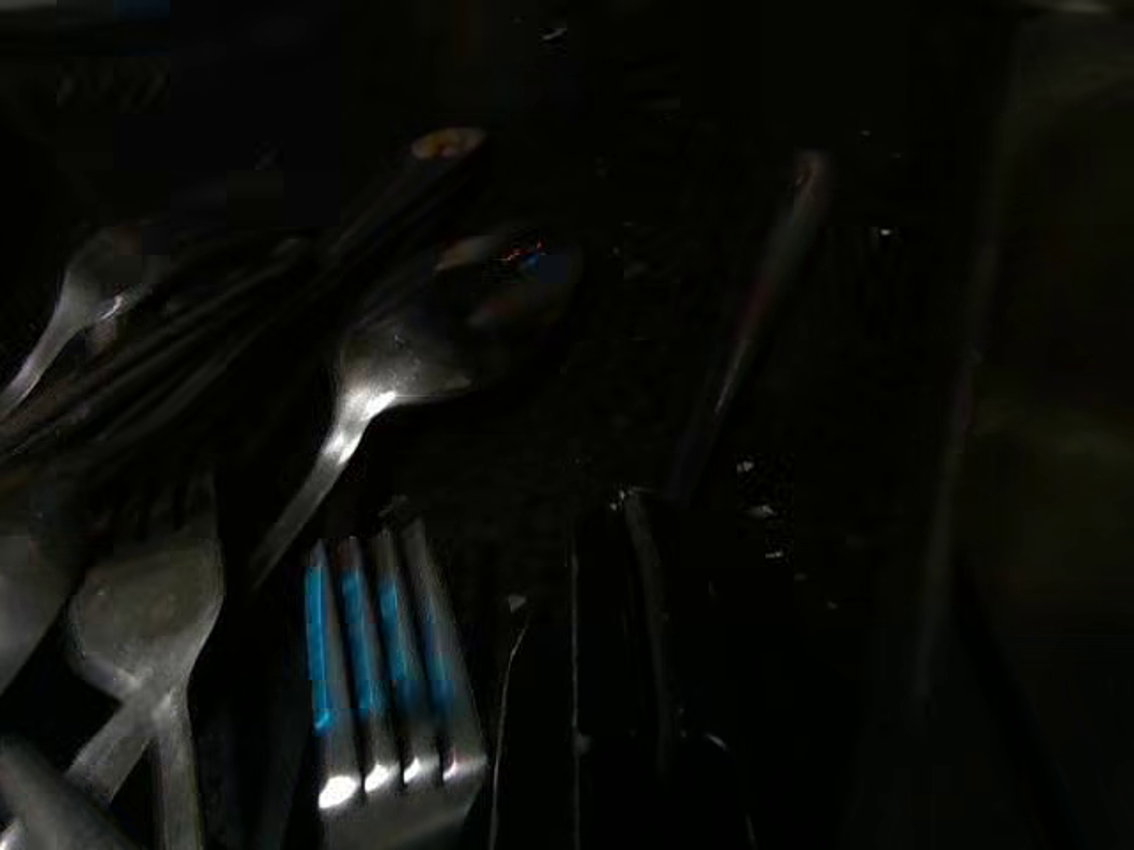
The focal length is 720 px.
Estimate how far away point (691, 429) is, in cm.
11.3
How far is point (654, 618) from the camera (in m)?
0.074
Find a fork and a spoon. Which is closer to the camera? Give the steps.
Fork: pixel (415, 783), depth ≈ 7.8 cm
Spoon: pixel (438, 332), depth ≈ 12.4 cm
Compare the depths: 7.8 < 12.4
Closer to the camera: fork
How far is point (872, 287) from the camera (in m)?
0.122
